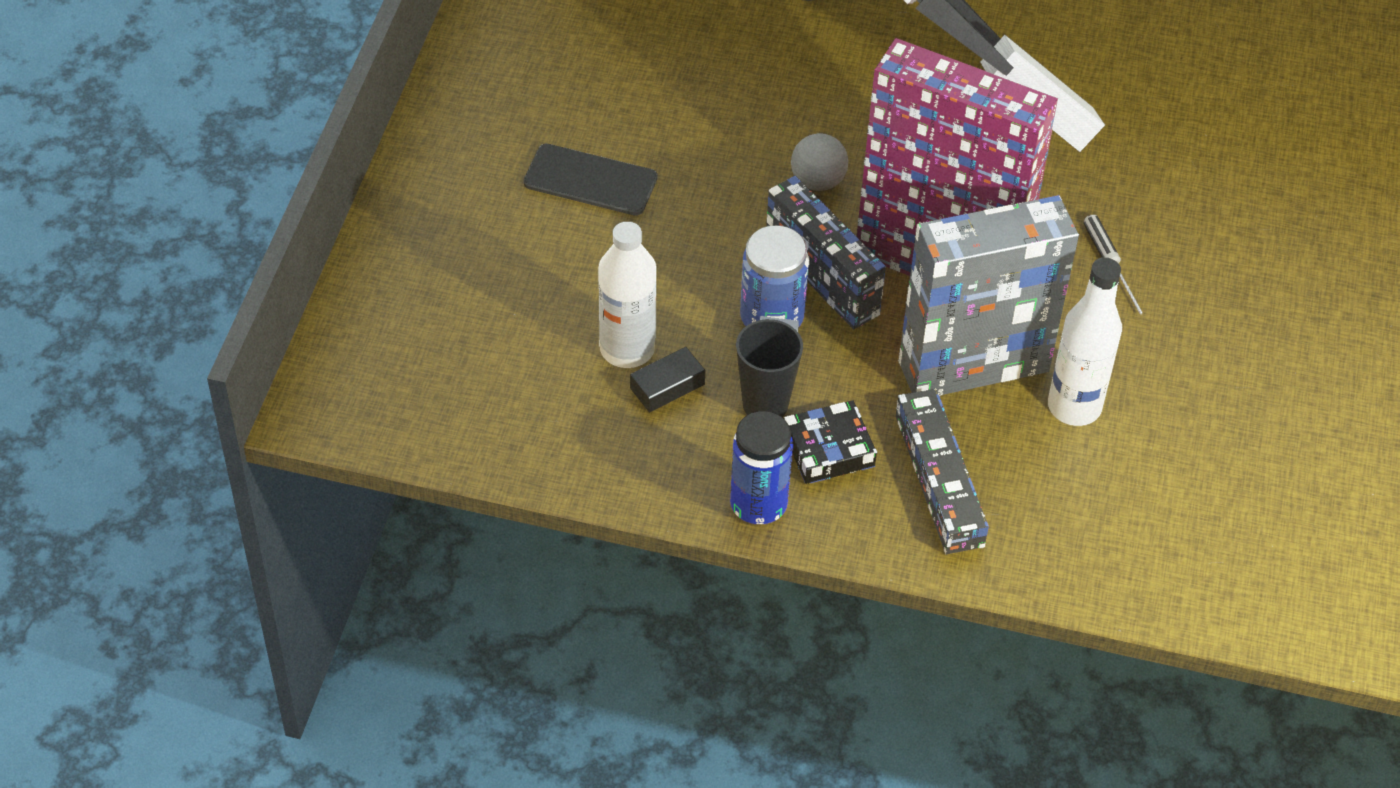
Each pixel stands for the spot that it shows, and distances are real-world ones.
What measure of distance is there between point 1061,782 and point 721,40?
1.026 metres

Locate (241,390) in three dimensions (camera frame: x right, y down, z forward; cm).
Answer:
(-48.5, -0.4, 266.7)

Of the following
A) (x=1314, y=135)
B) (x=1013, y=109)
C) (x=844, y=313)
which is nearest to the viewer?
(x=1013, y=109)

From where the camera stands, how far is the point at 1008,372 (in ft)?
9.116

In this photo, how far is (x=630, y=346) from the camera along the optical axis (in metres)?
2.761

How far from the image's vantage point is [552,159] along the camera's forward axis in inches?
116.77

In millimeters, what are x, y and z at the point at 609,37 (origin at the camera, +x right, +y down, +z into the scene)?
(-111, -439, 3102)

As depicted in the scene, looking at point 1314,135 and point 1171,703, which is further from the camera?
point 1171,703

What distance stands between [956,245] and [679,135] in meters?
0.520

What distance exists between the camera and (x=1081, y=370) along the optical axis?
268.0cm

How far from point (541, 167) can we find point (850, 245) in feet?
1.321

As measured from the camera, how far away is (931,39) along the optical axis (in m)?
3.112

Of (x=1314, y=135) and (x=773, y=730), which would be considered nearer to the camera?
(x=1314, y=135)

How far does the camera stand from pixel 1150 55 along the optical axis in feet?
10.182

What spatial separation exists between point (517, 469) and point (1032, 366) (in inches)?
22.80

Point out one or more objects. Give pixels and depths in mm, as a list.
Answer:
- box (830, 253): 2788 mm
- bottle (627, 299): 2696 mm

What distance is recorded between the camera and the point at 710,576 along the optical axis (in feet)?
11.037

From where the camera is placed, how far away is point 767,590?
3.353 metres
